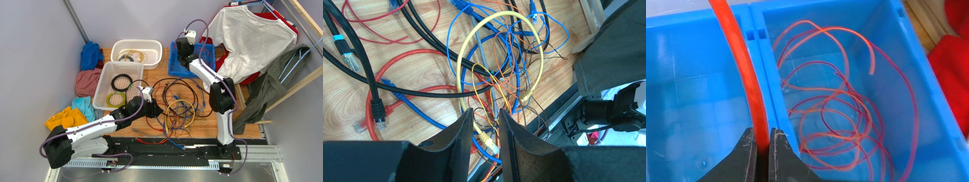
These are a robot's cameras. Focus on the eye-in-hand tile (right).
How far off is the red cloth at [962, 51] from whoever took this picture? 35.0cm or so.
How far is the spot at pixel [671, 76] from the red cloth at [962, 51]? Straight line: 33.7cm.
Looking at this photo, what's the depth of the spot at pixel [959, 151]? Approximately 25.9cm.
